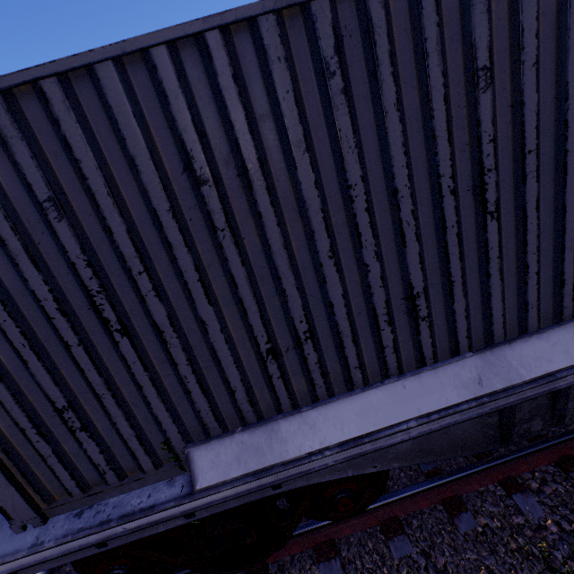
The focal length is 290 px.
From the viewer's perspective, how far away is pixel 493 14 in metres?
1.57

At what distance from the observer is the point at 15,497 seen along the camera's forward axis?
2023 mm

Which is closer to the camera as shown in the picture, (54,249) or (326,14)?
(326,14)

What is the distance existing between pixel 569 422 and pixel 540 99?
2.53 meters

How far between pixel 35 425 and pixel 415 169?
9.83ft

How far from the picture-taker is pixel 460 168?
1.80 m

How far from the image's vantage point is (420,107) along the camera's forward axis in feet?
5.46

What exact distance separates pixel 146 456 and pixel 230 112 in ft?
7.79

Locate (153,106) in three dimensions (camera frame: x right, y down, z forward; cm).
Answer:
(-70, -95, 151)

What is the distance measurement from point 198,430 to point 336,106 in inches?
91.7

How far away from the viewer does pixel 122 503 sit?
211 centimetres

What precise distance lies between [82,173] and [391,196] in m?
1.76

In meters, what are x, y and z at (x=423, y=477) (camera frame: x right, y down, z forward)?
(1.47, 2.04, 3.07)

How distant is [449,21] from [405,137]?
1.99 ft

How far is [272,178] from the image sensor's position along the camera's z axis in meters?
1.68

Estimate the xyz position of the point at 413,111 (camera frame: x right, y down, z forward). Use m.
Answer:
(0.73, -1.02, 1.67)

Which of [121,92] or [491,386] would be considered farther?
[491,386]

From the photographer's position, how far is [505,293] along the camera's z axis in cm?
210

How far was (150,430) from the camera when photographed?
6.86 feet

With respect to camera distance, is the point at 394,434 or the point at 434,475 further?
the point at 434,475

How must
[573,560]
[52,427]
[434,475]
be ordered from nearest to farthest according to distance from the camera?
[52,427] < [573,560] < [434,475]

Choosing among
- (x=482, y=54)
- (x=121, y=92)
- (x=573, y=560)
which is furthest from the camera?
(x=573, y=560)

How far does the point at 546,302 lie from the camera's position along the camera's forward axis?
2170mm
